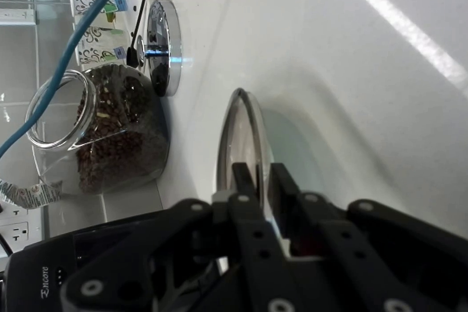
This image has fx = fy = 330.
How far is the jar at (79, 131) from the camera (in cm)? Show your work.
Physical size ≈ 19.4 cm
Opposite edges: (31, 141), (164, 116)
Size in the image = √((164 − 31)² + (141 − 116)²) = 135 px
Depth = focal length × physical size / size in the image = 330 × 19.4 / 135 = 47.4 cm
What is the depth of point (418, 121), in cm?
13.7
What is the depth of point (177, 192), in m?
0.501
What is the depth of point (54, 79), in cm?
34.4
